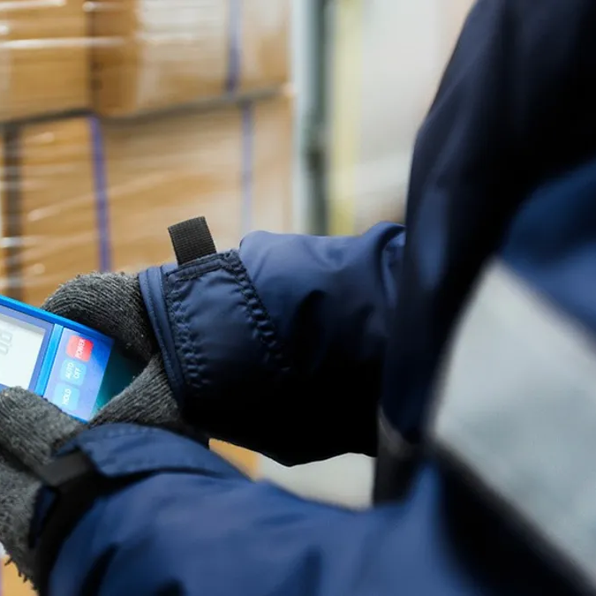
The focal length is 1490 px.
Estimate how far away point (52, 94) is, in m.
1.33
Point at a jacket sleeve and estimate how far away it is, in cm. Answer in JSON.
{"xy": [281, 338], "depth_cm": 97.9}
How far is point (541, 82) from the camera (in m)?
0.74
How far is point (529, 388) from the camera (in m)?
0.69
